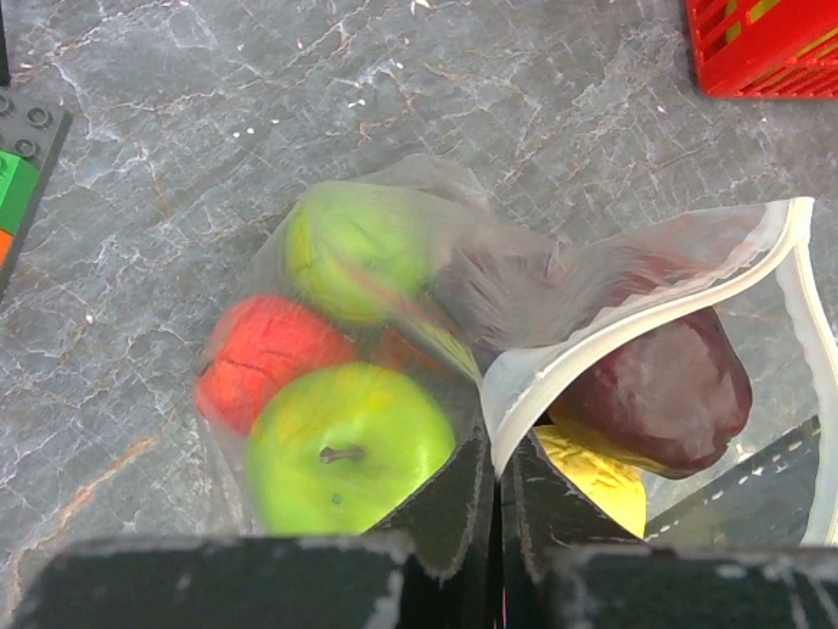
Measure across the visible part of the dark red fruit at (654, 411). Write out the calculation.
Actual span ~ 5.5 cm
Endpoints: (603, 438), (742, 366)
Apparent span = sqrt((742 - 603)**2 + (438 - 366)**2) = 157 px
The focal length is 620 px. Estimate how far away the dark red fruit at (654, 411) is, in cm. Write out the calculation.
Distance from the camera = focal length * actual span / apparent span = 620 * 5.5 / 157 = 21.7 cm
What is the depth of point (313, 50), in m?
0.332
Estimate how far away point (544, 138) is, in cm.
36.8
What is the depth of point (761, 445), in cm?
39.6
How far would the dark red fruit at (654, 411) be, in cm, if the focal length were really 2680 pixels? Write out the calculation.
Distance from the camera = focal length * actual span / apparent span = 2680 * 5.5 / 157 = 93.9 cm
